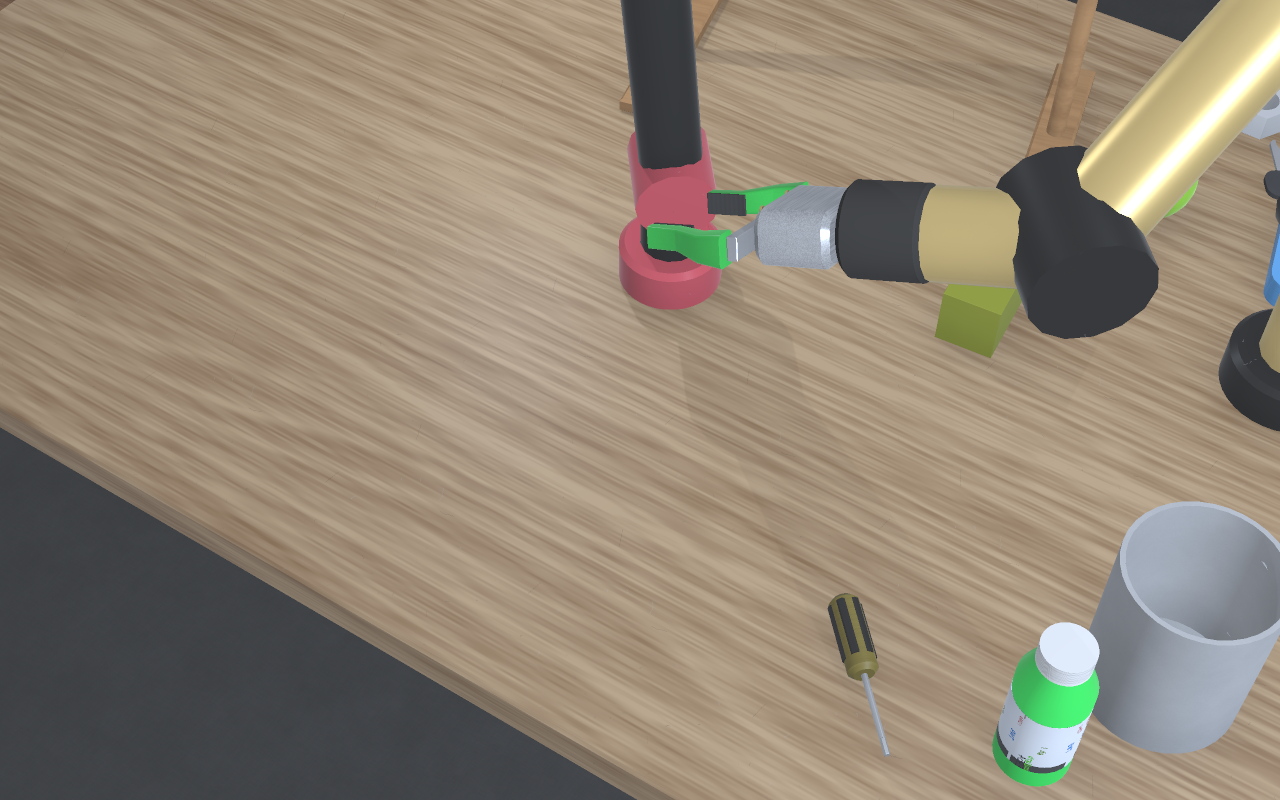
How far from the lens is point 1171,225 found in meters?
1.226

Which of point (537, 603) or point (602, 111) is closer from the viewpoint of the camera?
point (537, 603)

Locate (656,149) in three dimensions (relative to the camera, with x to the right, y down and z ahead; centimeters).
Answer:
(1.0, -15.6, 107.7)

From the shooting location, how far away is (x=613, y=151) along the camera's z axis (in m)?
1.273

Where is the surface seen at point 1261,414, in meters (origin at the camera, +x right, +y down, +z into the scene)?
(0.394, 0.009, 1.098)

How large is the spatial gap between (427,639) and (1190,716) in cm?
42.6

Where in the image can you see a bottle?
(1048,706)

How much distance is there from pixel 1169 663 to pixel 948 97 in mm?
557

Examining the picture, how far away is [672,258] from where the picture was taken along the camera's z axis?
1149mm

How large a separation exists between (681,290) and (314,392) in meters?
0.250

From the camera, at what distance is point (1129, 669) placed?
92.1 cm

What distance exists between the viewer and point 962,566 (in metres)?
1.038

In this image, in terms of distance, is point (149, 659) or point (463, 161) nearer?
point (463, 161)

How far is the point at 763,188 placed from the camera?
0.963 meters

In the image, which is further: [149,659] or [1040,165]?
[149,659]

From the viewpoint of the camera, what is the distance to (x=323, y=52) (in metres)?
1.345

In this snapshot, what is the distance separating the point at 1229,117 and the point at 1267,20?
0.047m

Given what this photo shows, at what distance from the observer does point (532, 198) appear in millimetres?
1241
